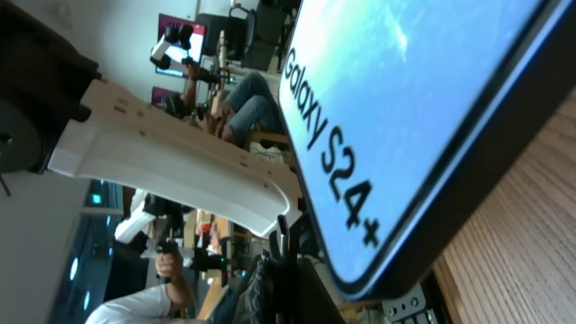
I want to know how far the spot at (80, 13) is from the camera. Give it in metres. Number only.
3.4
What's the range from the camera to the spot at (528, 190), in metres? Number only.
0.3
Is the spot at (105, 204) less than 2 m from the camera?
No
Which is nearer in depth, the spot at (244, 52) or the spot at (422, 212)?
spot at (422, 212)
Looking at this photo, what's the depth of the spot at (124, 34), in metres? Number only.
3.6
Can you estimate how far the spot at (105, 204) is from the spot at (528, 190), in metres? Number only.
4.4
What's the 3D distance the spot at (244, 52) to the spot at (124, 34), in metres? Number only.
1.5
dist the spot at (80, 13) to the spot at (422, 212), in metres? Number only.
4.4
